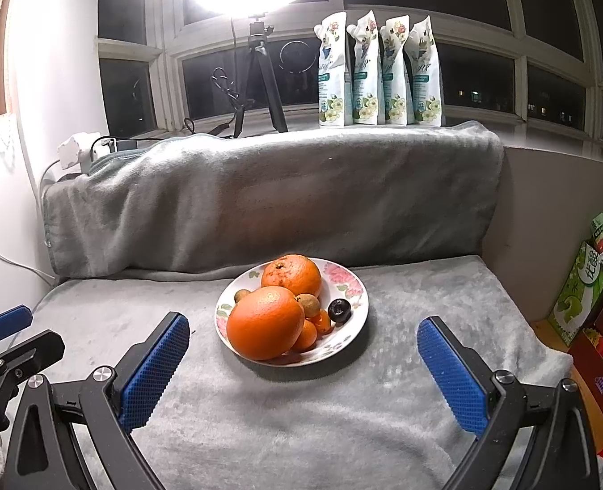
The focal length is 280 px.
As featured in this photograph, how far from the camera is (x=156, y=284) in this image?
0.41 meters

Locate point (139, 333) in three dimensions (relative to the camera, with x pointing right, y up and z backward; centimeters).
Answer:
(-22.2, -12.3, -31.6)

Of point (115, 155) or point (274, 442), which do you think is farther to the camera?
point (115, 155)

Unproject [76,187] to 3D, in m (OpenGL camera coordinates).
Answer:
(-0.395, 0.099, -0.356)

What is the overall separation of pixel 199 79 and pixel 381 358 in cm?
119.1

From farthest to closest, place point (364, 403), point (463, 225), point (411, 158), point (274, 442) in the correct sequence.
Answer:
point (463, 225) → point (411, 158) → point (364, 403) → point (274, 442)

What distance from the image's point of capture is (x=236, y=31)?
0.80 metres

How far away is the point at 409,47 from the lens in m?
0.42

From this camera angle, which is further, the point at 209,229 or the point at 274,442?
the point at 209,229

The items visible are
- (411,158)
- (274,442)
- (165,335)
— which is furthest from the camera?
(411,158)

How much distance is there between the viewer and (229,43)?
0.83 m

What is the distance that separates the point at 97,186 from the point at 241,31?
865mm

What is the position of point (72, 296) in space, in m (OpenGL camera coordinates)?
(-0.439, -0.102, -0.385)

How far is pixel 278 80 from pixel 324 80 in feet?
2.16

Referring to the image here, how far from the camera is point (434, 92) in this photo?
0.42 meters

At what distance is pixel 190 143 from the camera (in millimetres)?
349

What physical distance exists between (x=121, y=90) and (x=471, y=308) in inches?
44.62

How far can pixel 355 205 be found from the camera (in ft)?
1.19

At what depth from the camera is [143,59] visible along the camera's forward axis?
0.75 m

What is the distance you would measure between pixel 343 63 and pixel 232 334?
459 millimetres

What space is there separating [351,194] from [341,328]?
173 millimetres

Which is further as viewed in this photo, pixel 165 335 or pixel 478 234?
pixel 478 234

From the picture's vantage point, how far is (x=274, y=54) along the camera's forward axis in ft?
2.96
